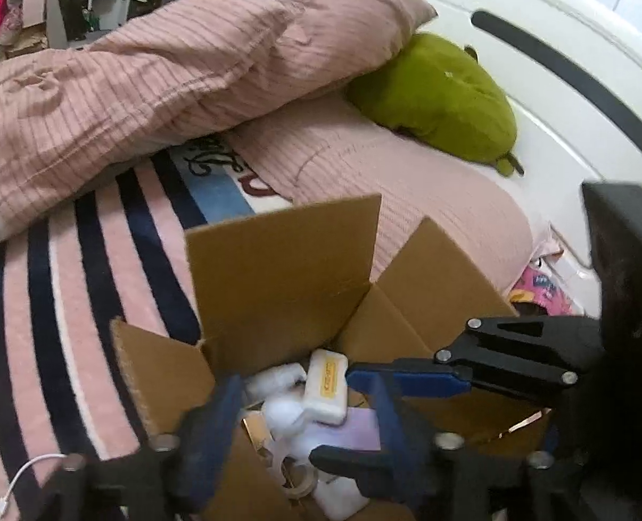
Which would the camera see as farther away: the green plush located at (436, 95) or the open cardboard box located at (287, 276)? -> The green plush
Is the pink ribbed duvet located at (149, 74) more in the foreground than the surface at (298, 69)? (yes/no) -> Yes
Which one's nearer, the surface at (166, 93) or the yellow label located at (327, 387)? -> The yellow label located at (327, 387)
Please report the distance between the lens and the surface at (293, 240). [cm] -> 18.3 centimeters
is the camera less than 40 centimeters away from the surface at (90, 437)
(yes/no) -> Yes
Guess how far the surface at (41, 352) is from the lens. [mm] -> 210 millimeters
